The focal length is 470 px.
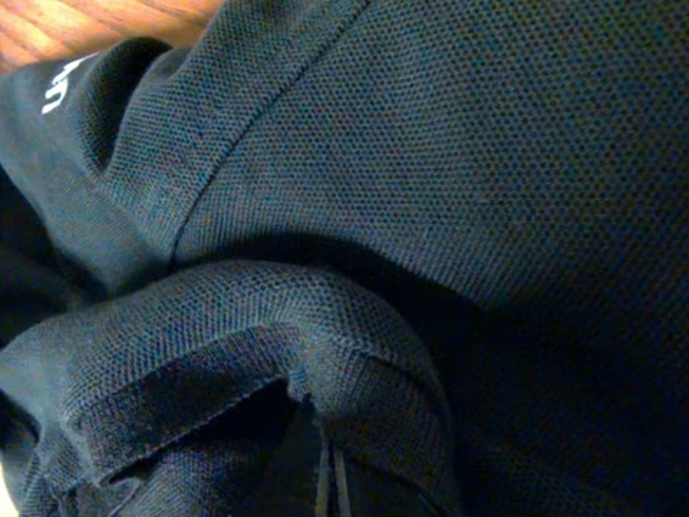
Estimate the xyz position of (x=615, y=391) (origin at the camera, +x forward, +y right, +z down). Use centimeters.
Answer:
(7.6, 4.3, 2.1)

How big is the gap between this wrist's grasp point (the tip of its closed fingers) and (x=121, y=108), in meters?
0.081

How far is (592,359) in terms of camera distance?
0.246 ft

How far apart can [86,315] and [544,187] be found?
8.5 centimetres

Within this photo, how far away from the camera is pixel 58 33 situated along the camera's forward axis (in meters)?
0.153

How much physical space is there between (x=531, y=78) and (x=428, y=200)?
0.022 meters

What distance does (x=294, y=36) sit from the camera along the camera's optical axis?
78 millimetres

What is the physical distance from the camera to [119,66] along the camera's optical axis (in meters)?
0.102

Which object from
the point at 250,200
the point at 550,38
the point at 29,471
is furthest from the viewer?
the point at 29,471

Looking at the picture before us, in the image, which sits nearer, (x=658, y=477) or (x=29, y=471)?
(x=658, y=477)

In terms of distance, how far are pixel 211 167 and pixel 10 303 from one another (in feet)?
0.389

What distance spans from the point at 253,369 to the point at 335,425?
0.017m

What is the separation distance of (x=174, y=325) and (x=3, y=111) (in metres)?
0.123

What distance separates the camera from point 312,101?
7.8cm

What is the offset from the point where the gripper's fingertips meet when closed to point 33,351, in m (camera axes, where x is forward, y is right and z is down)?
(0.002, -0.063, -0.014)

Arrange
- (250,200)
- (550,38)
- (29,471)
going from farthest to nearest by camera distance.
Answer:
(29,471) → (250,200) → (550,38)

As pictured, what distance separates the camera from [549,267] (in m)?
0.070

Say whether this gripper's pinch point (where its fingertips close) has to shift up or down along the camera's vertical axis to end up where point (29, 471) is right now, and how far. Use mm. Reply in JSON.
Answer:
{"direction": "down", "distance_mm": 23}

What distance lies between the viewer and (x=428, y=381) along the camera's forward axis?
2.90 inches

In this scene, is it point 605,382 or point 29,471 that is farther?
point 29,471

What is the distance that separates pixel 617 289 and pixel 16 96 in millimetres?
166

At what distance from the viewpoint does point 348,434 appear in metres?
0.068

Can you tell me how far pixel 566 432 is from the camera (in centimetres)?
8.0

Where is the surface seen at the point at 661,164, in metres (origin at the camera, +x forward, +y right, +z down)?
(0.061, 0.041, -0.012)

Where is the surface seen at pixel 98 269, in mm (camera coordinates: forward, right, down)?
(134, -72, 3)

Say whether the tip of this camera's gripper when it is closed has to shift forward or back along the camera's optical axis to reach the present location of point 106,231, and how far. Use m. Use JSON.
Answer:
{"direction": "forward", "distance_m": 0.028}
